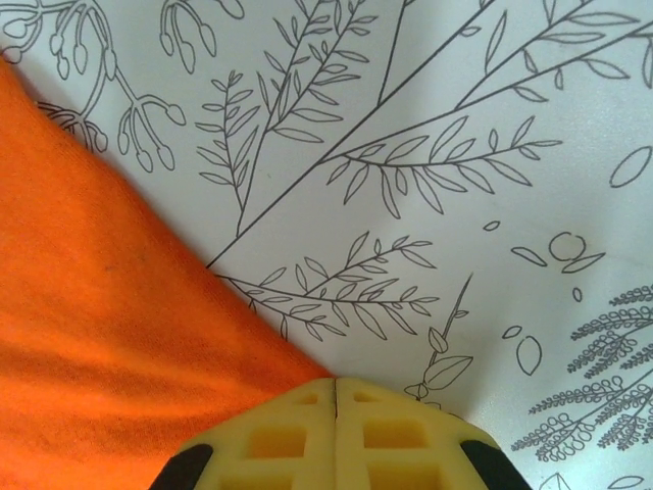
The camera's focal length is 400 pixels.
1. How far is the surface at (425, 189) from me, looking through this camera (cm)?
~7.5 centimetres
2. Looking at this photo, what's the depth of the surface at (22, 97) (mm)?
~87 millimetres
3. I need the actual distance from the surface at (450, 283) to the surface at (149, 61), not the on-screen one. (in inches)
~2.9 inches
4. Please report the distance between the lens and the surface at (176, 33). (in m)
~0.076 metres
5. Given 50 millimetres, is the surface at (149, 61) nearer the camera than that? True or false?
false
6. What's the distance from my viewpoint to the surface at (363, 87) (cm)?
~7.2 centimetres
